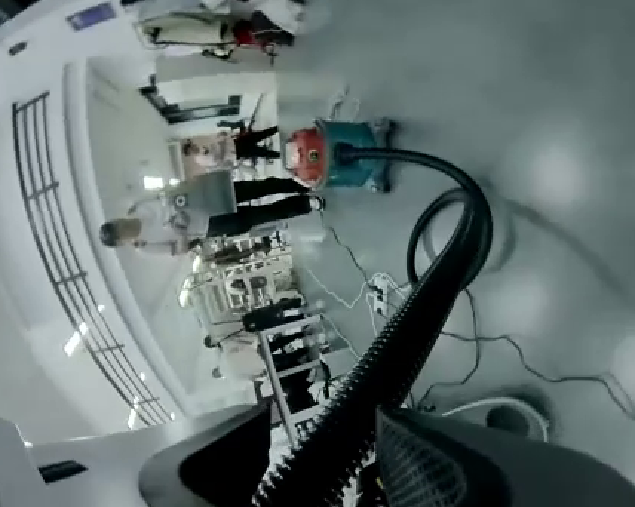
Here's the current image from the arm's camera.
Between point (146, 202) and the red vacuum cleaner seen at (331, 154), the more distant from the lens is point (146, 202).
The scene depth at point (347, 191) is 153 cm.
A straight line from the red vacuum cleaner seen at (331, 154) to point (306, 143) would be 12 cm long.
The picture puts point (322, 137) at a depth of 91 cm.
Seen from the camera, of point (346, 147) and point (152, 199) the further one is point (152, 199).
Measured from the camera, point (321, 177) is 97 cm away.
